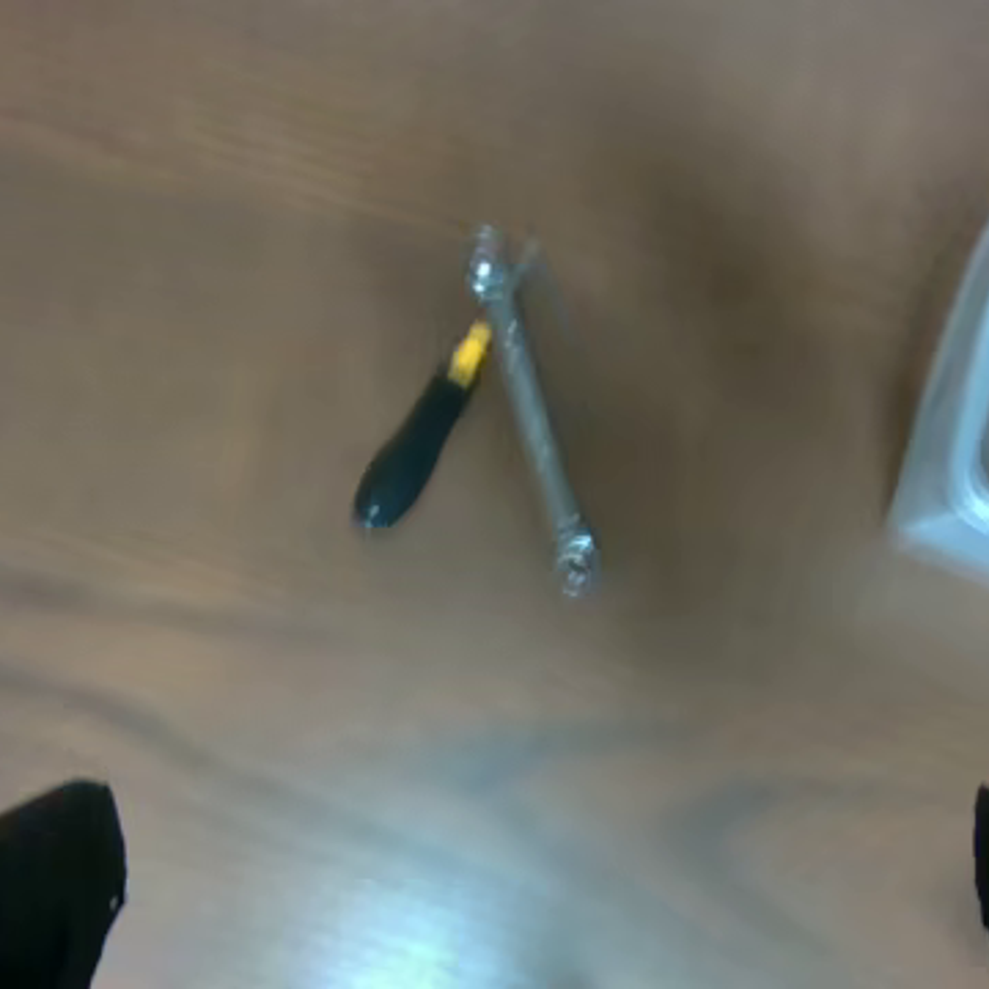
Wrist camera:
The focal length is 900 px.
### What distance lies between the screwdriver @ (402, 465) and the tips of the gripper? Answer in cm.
~29 centimeters.

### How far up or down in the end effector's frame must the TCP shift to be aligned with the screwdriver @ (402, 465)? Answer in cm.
Down 8 centimeters.

